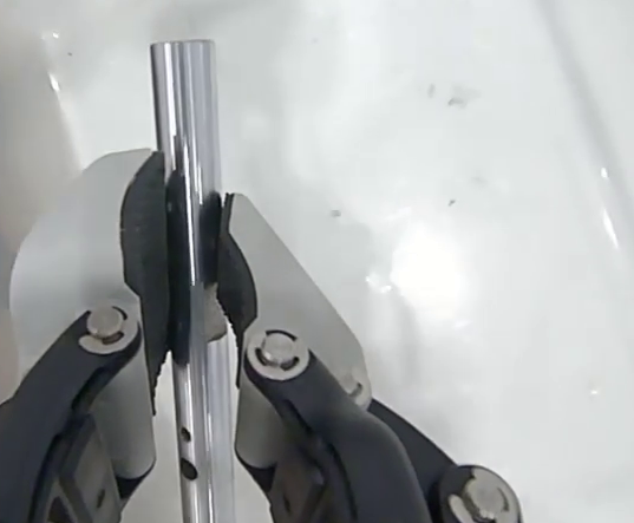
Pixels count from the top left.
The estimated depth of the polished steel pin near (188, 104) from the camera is 12 cm.
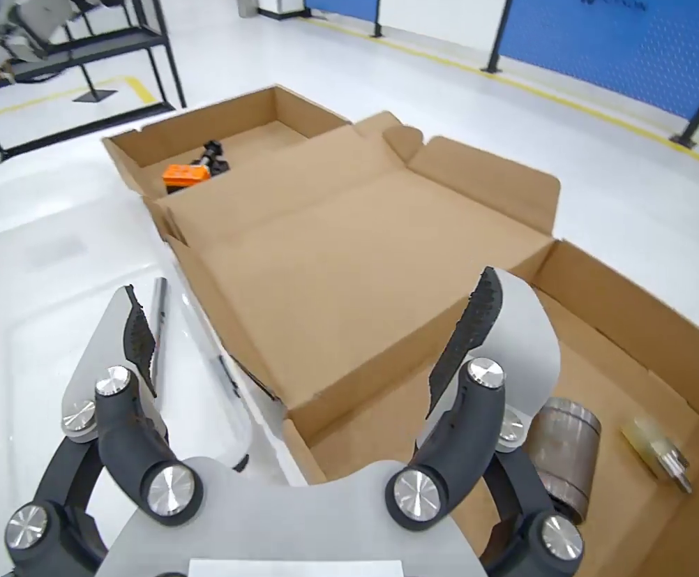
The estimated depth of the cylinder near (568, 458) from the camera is 25 cm.
